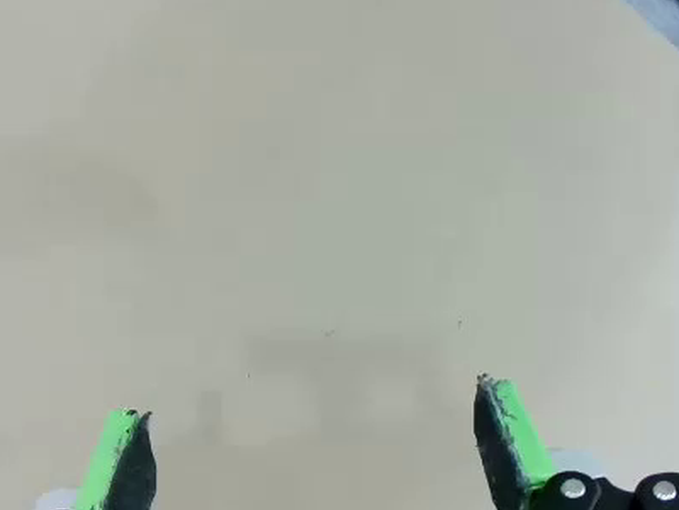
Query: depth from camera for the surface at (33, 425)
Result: Around 9.3 inches.
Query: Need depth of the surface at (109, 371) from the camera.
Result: I'd estimate 9.7 inches.
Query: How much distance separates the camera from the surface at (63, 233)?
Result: Close to 9.9 inches.
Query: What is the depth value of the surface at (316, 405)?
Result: Around 10.4 inches.
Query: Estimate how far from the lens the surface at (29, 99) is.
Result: Looks like 10.0 inches.
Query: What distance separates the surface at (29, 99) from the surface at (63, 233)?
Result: That's roughly 2.7 inches.
